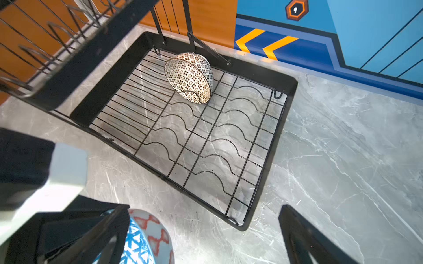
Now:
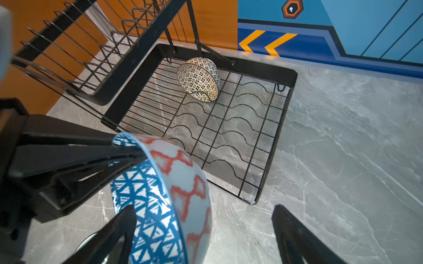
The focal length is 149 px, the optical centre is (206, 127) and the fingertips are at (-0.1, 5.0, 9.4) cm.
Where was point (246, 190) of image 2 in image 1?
[234, 207]
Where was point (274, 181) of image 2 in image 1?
[265, 198]
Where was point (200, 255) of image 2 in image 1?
out of view
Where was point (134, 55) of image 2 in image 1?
[101, 44]
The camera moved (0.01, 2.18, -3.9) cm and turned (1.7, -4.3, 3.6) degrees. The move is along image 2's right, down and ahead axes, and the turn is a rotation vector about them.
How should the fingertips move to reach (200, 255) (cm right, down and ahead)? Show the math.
Same point in image 1: out of view, so can't triangulate
Estimated depth: about 8.7 cm
Right of the camera: about -0.3 cm
Down from the camera: about 7.0 cm
From the fingertips = (right, down, depth) - fingertips = (-0.3, 7.0, 8.7) - (-0.1, 5.0, 9.4) = (-0.2, 2.0, -0.7) cm
Between the fingers? maybe
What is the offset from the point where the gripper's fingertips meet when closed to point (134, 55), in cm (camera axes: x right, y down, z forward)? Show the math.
Same point in image 1: (101, 44)
Lens distortion: small
Corrected for the turn = (101, 44) rotated by (-1.7, 4.3, -3.6) degrees = (114, 59)
Parallax in x = 114 - 134 = -20 px
Pixels from centre = 114 - 206 = -92 px
Depth = (focal length * move right - pixels from centre * move ahead) / parallax = (149 * 0.01 - (-92) * (-3.9)) / (-20) = (1.49 - 358.8) / (-20) = -357.31 / (-20) = 17.9 cm
Right of the camera: about -8.6 cm
Down from the camera: about -8.1 cm
From the fingertips = (right, down, depth) - fingertips = (-8.6, -8.1, 17.9) - (-0.1, 5.0, 9.4) = (-8.5, -13.1, 8.5) cm
Between the fingers? no
